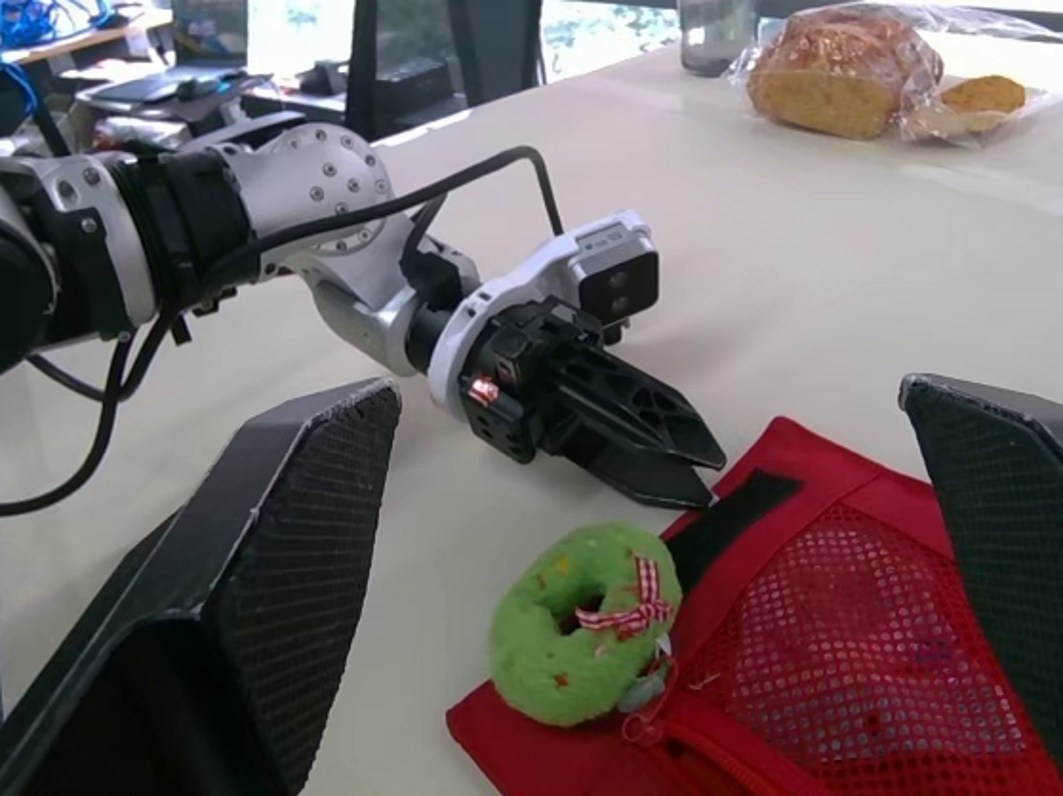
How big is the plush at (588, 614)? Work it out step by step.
Actual span ≈ 7.1 cm
Opposite edges: (516, 707), (650, 536)
Apparent span = √((650 − 516)² + (707 − 536)²) = 217 px
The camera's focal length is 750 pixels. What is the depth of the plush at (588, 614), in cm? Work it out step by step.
Depth = focal length × actual span / apparent span = 750 × 7.1 / 217 = 24.5 cm
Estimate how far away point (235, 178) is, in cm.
28.5
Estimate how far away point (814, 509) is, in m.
0.272
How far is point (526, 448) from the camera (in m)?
0.300
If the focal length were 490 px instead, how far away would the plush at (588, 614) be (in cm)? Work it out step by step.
Depth = focal length × actual span / apparent span = 490 × 7.1 / 217 = 16.0 cm
